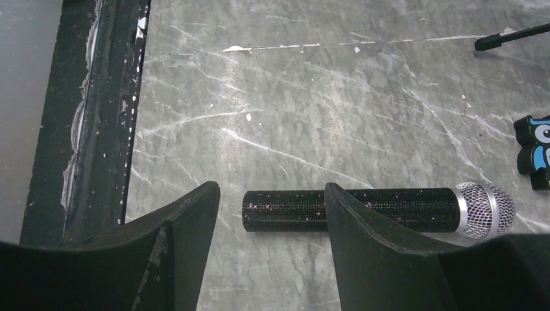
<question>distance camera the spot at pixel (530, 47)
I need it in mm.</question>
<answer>About 294 millimetres</answer>
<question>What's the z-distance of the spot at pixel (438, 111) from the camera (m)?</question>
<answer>About 0.290 metres</answer>
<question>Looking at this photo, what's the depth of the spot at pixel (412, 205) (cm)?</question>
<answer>About 23.8 centimetres</answer>
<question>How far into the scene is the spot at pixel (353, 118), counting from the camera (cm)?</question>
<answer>About 29.9 centimetres</answer>
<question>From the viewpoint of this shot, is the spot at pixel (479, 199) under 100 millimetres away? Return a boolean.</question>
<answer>False</answer>
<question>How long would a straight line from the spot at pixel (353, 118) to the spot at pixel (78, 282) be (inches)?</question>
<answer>About 11.0 inches</answer>
